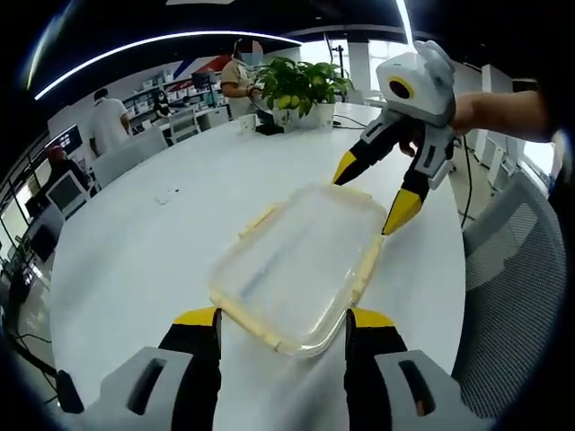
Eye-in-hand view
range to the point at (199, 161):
54.4 centimeters.
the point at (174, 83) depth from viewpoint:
374.6 centimeters.
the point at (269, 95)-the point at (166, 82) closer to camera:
The point at (269, 95).
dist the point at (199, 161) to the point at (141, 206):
24.2 centimeters.
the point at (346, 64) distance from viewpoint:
360.7 centimeters.
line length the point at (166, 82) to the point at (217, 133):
546.6 centimeters.
